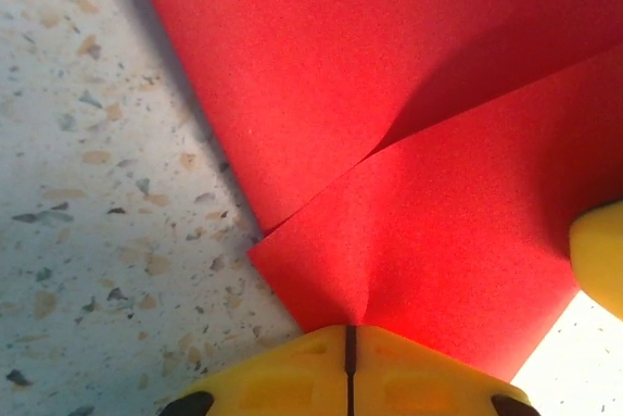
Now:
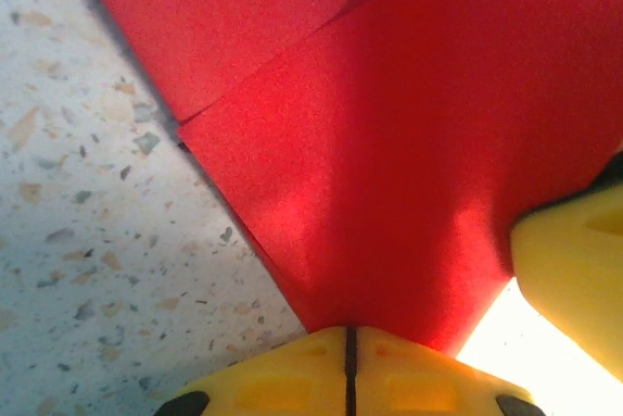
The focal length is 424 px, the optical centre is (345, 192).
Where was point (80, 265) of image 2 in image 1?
[217, 224]
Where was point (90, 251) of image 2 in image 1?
[225, 213]
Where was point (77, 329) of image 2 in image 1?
[211, 278]
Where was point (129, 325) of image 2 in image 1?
[249, 279]
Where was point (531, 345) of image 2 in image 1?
[583, 335]
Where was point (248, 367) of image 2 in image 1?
on the gripper
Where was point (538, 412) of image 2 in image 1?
on the gripper
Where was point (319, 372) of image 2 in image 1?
on the gripper
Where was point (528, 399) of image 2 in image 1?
on the gripper
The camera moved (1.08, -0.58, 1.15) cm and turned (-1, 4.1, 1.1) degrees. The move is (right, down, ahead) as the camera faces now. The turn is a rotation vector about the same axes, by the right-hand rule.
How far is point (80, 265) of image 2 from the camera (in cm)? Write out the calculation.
Match in image 1: (217, 224)
Lens distortion: small
Corrected for the turn = (217, 224) rotated by (1, -4.1, -1.1) degrees = (184, 220)
Disparity in x = 184 − 80 = 104 px
Pixels from centre = 184 − 345 = -161 px
Depth = (focal length × move right − pixels from centre × move ahead) ÷ disparity = (424 × 1.08 − (-161) × 1.15) ÷ 104 = (457.92 − (-185.15)) ÷ 104 = 643.07 ÷ 104 = 6.2 cm
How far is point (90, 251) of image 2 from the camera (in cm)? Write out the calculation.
Match in image 1: (225, 213)
Lens distortion: small
Corrected for the turn = (225, 213) rotated by (1, -4.1, -1.1) degrees = (192, 209)
Disparity in x = 192 − 90 = 102 px
Pixels from centre = 192 − 345 = -153 px
Depth = (focal length × move right − pixels from centre × move ahead) ÷ disparity = (424 × 1.08 − (-153) × 1.15) ÷ 102 = (457.92 − (-175.95)) ÷ 102 = 633.87 ÷ 102 = 6.2 cm
